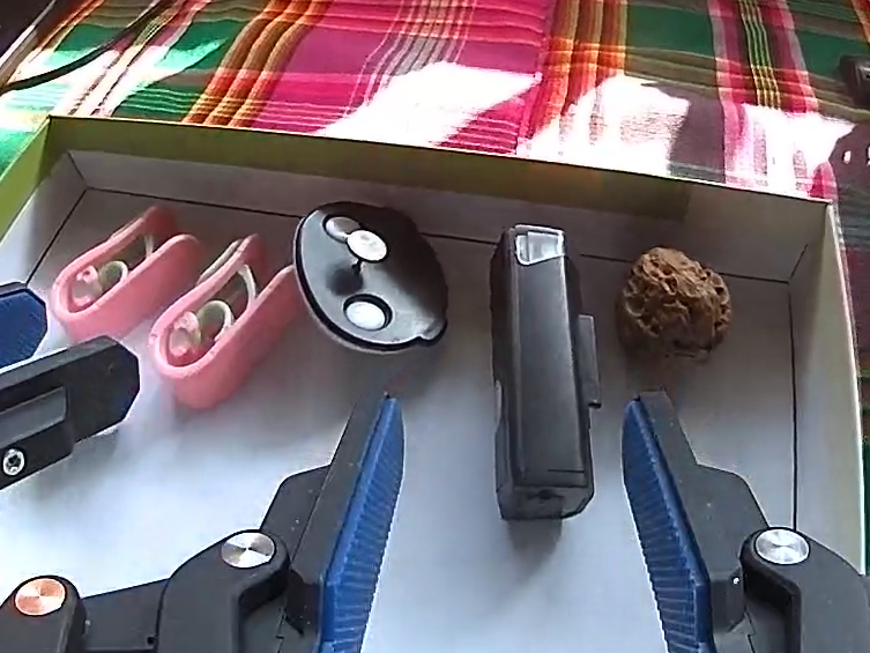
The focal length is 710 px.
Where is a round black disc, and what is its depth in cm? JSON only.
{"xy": [370, 282], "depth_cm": 17.5}
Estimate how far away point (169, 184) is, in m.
0.210
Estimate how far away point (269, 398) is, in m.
0.173
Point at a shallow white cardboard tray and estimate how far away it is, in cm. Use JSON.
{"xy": [827, 385], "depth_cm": 15.0}
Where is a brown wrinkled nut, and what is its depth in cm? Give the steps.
Position in the image: (674, 301)
Edges: (617, 303), (730, 303)
Span in the image = 730 − 617 = 113 px
Physical span ≈ 2.7 cm
Distance = focal length × physical span ÷ span in the image = 710 × 2.7 ÷ 113 = 17.0 cm
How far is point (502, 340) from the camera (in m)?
0.159
